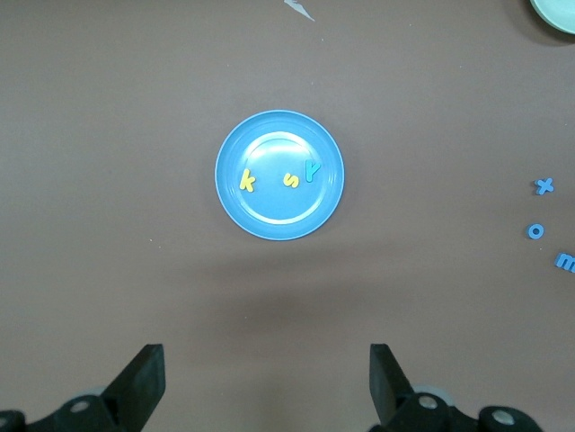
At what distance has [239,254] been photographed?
571mm

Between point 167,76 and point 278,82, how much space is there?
6.71 inches

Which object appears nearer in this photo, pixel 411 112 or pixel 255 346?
pixel 411 112

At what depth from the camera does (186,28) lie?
1.722 feet

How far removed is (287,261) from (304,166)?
0.16 meters

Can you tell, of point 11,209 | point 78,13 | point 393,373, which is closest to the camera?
point 393,373

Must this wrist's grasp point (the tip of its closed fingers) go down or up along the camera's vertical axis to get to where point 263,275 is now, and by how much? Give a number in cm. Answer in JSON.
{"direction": "down", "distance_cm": 3.0}

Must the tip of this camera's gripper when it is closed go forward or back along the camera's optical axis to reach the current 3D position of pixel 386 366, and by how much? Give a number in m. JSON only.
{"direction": "back", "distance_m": 0.037}

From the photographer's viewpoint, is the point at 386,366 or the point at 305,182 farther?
the point at 305,182

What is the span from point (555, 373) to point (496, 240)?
265 mm

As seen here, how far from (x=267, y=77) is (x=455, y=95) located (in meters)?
0.30

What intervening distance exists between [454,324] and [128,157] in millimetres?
605

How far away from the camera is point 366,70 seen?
0.54 metres

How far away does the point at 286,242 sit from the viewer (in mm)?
570

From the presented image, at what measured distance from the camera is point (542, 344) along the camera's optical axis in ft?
1.95

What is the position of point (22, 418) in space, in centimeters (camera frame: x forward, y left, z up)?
(9.9, 7.7, -5.7)

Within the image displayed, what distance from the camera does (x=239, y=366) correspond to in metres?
0.60

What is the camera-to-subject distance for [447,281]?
58.0 centimetres

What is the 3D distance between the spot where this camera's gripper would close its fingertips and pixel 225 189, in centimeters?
40.0

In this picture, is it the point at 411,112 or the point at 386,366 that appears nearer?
the point at 386,366

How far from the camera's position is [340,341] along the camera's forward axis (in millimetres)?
591

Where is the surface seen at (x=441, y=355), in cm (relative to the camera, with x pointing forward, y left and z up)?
(59.6, -26.1, -23.4)

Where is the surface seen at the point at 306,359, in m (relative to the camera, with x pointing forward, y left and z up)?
(0.595, -0.028, -0.239)

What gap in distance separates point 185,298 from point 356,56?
474 mm

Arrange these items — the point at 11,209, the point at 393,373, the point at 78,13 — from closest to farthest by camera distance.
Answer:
the point at 393,373 < the point at 78,13 < the point at 11,209

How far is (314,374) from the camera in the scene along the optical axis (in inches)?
23.58

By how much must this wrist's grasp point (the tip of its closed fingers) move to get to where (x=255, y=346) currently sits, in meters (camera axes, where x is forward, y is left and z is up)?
(0.427, 0.049, -0.152)
